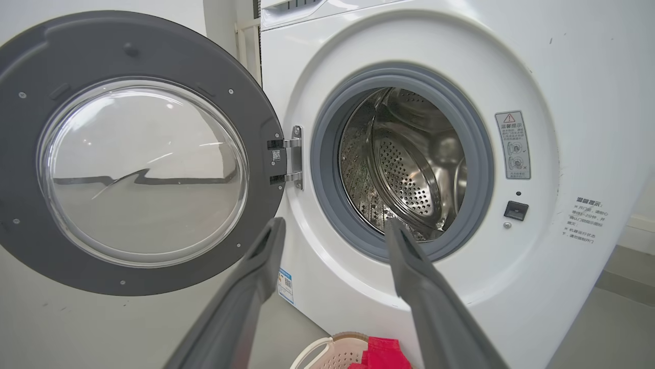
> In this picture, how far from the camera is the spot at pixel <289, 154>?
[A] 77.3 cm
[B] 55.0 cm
[B]
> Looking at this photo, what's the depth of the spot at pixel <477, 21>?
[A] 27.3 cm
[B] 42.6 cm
[A]
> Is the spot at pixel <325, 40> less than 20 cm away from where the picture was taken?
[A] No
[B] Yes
[A]
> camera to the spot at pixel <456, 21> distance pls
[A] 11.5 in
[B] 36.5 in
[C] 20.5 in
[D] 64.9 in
[A]
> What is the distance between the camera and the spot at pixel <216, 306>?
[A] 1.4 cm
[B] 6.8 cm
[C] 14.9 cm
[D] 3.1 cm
[B]
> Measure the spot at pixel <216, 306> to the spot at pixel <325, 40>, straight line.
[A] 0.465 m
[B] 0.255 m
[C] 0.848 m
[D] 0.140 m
[A]
